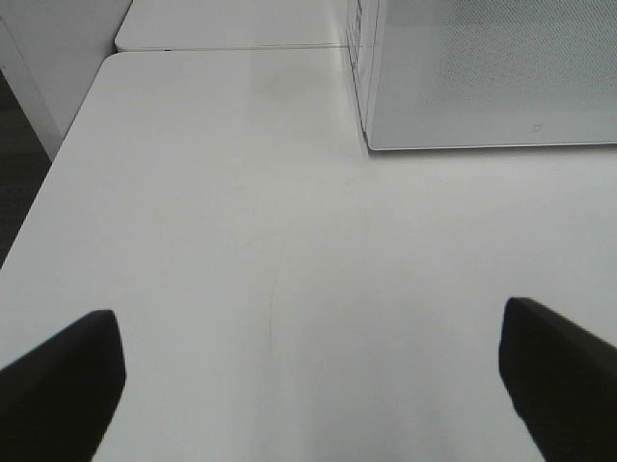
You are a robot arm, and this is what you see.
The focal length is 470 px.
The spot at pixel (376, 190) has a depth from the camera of 0.499 metres.
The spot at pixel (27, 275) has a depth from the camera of 0.428 metres.
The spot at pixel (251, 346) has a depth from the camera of 0.379 metres.
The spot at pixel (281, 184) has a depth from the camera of 0.506 metres.
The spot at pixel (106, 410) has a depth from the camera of 0.112 metres.
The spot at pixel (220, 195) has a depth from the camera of 0.496 metres.
